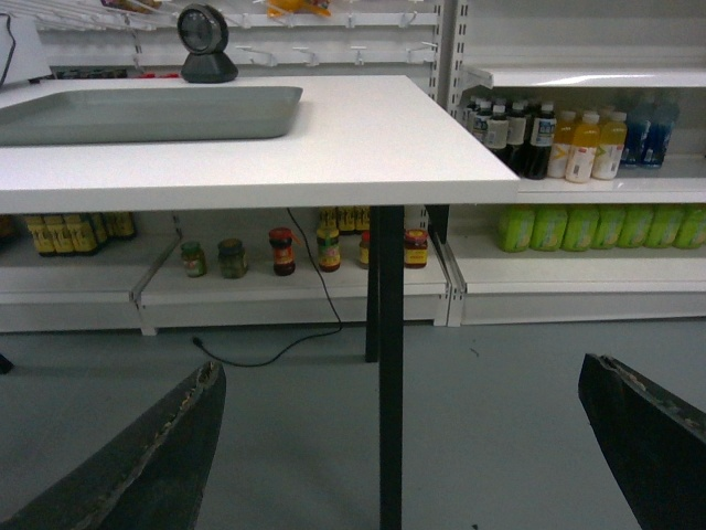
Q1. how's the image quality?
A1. Usable but a bit soft, dim under the table.

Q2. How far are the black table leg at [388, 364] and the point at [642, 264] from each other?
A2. 3.7 feet

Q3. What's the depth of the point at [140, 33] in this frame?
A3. 4.3 feet

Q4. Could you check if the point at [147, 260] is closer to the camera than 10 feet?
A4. yes

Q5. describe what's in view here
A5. A white table with dark legs stands in front of white store-style shelving, with a grey tray and a small black round-headed device on top. The shelves behind hold jars, bottles of dark, orange and blue drinks, and a row of green packs. The floor is grey, with a black cable hanging down onto it.

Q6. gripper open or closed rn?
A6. It's open, with the two dark fingers wide apart.

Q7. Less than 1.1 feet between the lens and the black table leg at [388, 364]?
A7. no

